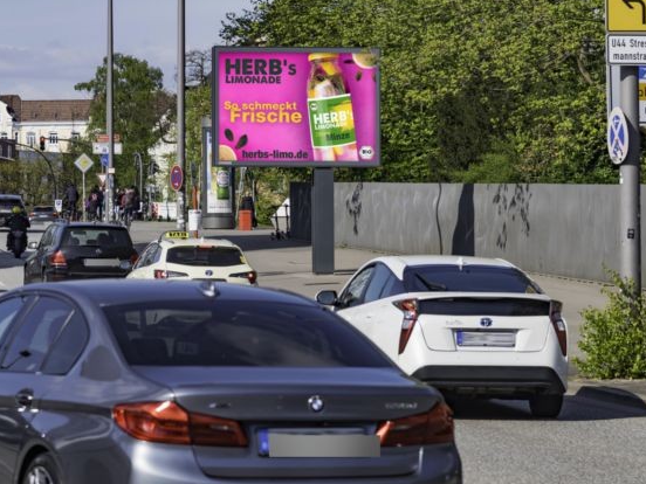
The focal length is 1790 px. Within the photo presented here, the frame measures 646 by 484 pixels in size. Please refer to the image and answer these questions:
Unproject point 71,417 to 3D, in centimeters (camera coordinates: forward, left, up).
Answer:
(681, 95, -67)

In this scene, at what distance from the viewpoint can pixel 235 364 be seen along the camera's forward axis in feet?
23.0

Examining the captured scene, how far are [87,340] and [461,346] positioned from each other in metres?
7.91

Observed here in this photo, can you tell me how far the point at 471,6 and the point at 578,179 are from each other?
20.2ft

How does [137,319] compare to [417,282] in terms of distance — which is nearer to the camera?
[137,319]

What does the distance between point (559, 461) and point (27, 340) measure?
5704 mm

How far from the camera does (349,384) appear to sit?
22.3 ft

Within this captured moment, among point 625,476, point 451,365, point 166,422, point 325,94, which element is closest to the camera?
point 166,422

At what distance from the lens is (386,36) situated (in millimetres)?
43245

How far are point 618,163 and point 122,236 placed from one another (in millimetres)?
15270

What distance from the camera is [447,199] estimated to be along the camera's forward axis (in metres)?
47.6

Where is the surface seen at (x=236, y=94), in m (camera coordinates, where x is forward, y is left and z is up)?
(38.43, 1.85, 3.18)

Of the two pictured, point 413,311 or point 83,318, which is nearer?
point 83,318

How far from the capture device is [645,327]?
58.7 feet

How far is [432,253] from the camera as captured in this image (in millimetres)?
47643

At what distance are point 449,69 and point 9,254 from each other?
23831 mm

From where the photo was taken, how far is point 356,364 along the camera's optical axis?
7.29 meters

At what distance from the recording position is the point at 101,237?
3236cm

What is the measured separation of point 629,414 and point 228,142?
2329 cm

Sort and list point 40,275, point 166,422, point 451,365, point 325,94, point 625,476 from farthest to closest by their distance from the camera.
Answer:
point 325,94 → point 40,275 → point 451,365 → point 625,476 → point 166,422

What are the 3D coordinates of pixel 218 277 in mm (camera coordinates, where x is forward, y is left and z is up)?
(24812, 1451, -494)

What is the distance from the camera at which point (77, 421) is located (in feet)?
22.2

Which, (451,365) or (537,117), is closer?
(451,365)
